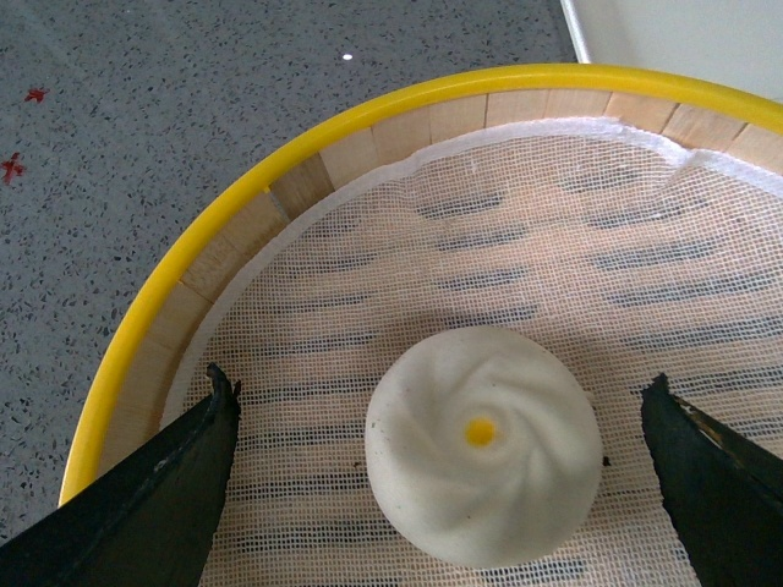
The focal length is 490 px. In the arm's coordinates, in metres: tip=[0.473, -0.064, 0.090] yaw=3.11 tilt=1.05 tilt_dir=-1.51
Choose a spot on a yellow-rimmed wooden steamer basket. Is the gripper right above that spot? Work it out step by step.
Yellow-rimmed wooden steamer basket: at (686, 113)
Where the gripper would land: (435, 413)
Error right in the image ≈ 0.071 m
Error up in the image ≈ 0.077 m
Image right, in the arm's axes = (cos(yaw), sin(yaw)) = (cos(3.11), sin(3.11)) = (-1.000, 0.032)
Image up, in the arm's axes = (-sin(yaw), cos(yaw)) = (-0.032, -1.000)
Move = error right * image right + error up * image up = 0.071 * (-1.000, 0.032) + 0.077 * (-0.032, -1.000) = (-0.073, -0.075) m
Goal = tip + move = (0.473, -0.064) + (-0.073, -0.075) = (0.400, -0.139) m
Length of the move = sqrt((-0.073)^2 + (-0.075)^2) = 0.105 m
Lined up (within 0.02 m)? 0.105 >= 0.02, so no
